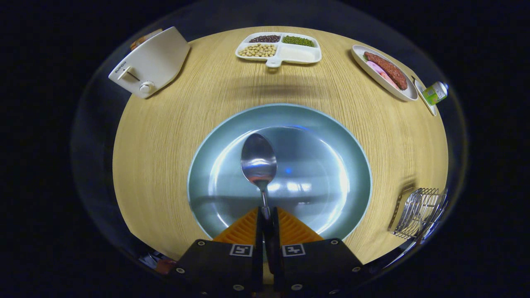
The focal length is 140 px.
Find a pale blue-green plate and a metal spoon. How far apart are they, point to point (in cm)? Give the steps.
Pale blue-green plate: pixel (321, 184), depth: about 14.8 cm
Metal spoon: pixel (258, 157), depth: about 14.6 cm
Gap across the image: about 8.1 cm
Depth gap = 14.8 - 14.6 = 0.2 cm
Distance = sqrt(gap across the image^2 + depth gap^2) = sqrt(8.1^2 + 0.2^2) = 8.1 cm
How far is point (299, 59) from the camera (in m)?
0.171
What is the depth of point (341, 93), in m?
0.171
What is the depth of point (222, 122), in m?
0.133
